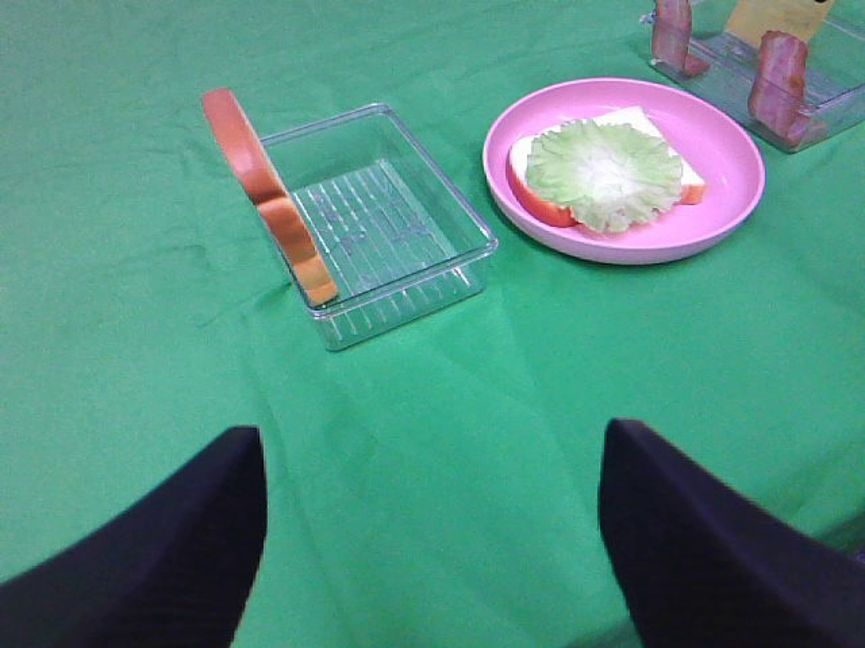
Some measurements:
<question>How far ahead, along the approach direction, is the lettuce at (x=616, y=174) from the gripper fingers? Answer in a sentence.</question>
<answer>In the pointing direction, the distance still to close between the jaws and the lettuce at (x=616, y=174) is 15.9 inches.</answer>
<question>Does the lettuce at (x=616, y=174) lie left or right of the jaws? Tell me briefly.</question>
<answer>Measured against the claw, the lettuce at (x=616, y=174) lies right.</answer>
